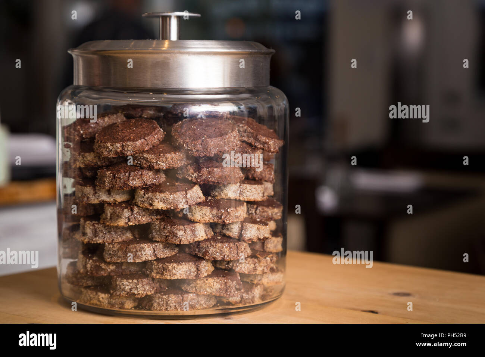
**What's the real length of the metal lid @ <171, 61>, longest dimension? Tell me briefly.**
About 6.5 inches.

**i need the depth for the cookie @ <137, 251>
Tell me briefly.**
Looks like 29.9 inches.

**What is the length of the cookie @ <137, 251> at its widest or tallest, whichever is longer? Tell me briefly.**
around 2.5 inches

